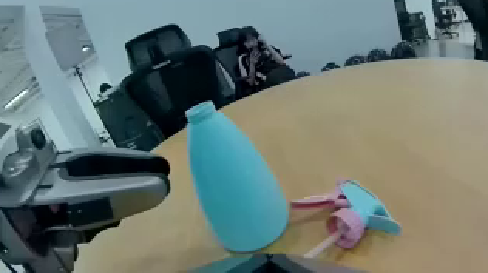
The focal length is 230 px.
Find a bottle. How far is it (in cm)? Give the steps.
Pixel: (241, 199)
Edge pixels: (196, 193), (263, 159)
Size in the image = sqrt((263 - 196)**2 + (193 - 159)**2) = 75 px
Physical size ~ 7.1 cm
Distance from the camera = focal length * physical size / size in the image = 230 * 7.1 / 75 = 21.8 cm
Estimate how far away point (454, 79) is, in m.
0.443
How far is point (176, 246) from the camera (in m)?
0.266
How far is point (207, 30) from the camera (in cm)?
235.8
